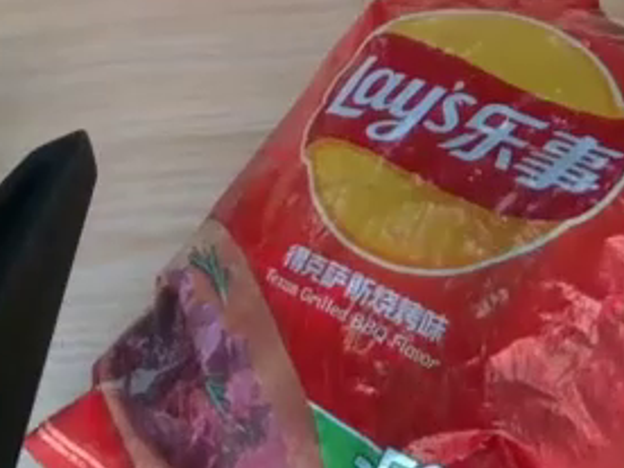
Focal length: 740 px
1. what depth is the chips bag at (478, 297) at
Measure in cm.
Depth: 16.6 centimeters.
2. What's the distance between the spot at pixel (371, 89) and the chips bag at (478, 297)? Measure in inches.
Just about 2.6 inches.
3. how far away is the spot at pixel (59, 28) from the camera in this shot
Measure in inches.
Approximately 13.8 inches.
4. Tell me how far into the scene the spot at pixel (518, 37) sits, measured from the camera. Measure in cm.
Close to 19.5 centimeters.
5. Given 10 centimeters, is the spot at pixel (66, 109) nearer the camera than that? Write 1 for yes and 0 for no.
0
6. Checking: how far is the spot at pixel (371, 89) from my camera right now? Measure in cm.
It's roughly 19.9 centimeters from the lens.
